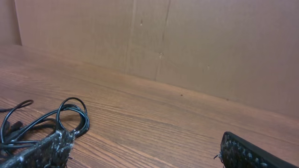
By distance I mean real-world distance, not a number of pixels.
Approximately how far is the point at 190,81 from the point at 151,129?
313 millimetres

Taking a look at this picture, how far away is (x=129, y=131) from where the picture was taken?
0.362 m

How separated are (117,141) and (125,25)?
1.561ft

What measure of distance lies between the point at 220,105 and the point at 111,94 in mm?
384

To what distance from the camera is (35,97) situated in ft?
1.433

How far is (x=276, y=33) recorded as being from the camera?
0.474 meters

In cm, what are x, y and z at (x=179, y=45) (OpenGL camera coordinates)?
(12.0, 14.6, -58.5)

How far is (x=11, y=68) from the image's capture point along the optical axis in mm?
581

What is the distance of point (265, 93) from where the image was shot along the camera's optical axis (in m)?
0.540

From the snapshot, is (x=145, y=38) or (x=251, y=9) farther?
(x=145, y=38)

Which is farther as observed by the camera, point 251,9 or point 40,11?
point 40,11

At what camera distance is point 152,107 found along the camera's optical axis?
0.470 metres

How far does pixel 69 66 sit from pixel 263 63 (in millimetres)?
771

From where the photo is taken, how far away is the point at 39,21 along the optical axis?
0.773m

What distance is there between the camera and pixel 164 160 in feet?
0.989

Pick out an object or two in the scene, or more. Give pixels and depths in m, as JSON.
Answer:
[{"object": "brown wall", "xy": [210, 46], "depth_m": 0.550}]

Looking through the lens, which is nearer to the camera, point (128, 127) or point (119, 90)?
point (128, 127)

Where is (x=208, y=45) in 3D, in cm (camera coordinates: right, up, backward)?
(22.1, 13.6, -55.2)
